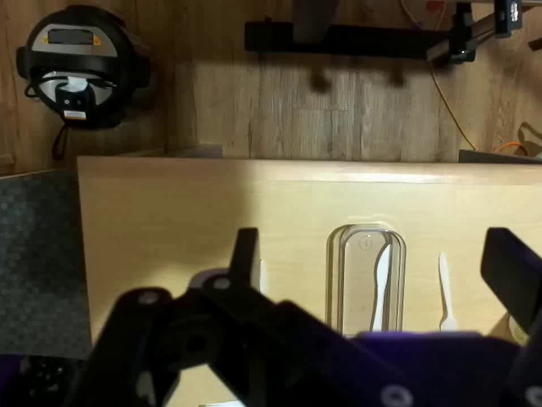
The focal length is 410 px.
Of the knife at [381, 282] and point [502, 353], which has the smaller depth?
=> Point [502, 353].
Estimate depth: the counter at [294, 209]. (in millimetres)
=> 563 millimetres.
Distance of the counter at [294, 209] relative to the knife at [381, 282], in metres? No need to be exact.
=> 0.16 metres.
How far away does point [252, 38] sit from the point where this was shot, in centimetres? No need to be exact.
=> 120 centimetres.
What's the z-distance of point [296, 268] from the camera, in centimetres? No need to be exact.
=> 58 centimetres.
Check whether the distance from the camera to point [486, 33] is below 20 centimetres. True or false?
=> False.
